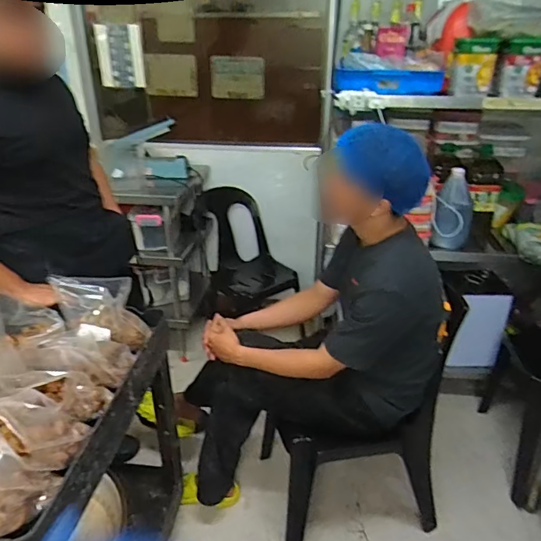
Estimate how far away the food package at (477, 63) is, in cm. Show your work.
Edge pixels: (474, 37), (474, 94)
Physical size ≈ 18.5 cm
Size in pixels = 94 - 37 = 57 px
Focal length ≈ 460 px
Distance = focal length × physical size / size in pixels = 460 × 18.5 / 57 = 149.3 cm
